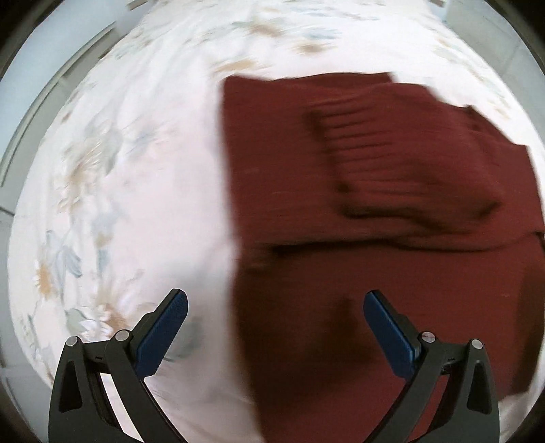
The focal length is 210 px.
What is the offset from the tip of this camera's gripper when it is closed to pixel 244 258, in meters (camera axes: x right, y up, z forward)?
(-0.022, 0.014, 0.021)

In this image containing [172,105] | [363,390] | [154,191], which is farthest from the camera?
[172,105]

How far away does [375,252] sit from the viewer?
0.143 meters

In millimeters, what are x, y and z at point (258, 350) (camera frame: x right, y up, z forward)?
(-12, -87, 132)

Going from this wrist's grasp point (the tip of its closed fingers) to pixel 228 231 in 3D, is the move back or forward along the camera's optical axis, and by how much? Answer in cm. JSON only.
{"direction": "forward", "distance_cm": 2.9}

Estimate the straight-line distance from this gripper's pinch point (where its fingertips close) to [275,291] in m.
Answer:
0.015

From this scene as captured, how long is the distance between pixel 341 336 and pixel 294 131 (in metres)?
0.155

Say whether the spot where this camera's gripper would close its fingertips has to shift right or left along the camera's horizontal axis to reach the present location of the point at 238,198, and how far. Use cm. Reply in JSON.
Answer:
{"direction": "left", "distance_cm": 2.4}

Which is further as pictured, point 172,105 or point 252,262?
point 172,105

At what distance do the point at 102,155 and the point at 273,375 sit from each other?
11.72 inches

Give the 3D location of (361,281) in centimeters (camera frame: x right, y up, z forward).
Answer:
(6.2, -3.8, 13.9)

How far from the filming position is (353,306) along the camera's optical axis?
13.5 cm

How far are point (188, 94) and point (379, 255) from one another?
0.265 m

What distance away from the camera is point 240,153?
147 millimetres

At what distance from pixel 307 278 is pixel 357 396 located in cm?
10.6

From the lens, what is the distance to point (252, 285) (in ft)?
0.477

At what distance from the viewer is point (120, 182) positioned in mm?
174

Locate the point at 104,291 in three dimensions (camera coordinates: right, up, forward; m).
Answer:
(-0.162, -0.059, 0.145)

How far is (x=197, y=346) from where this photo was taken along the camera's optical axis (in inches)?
5.33

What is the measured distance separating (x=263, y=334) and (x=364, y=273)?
84mm

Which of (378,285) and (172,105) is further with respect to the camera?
(172,105)

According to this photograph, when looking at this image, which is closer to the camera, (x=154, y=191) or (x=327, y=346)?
(x=327, y=346)

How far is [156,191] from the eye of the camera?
0.555ft

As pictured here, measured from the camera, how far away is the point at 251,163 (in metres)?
0.144

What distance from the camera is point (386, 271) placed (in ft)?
0.454

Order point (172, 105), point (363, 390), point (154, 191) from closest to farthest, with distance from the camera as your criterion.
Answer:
1. point (363, 390)
2. point (154, 191)
3. point (172, 105)

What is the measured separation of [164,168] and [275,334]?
17.2cm
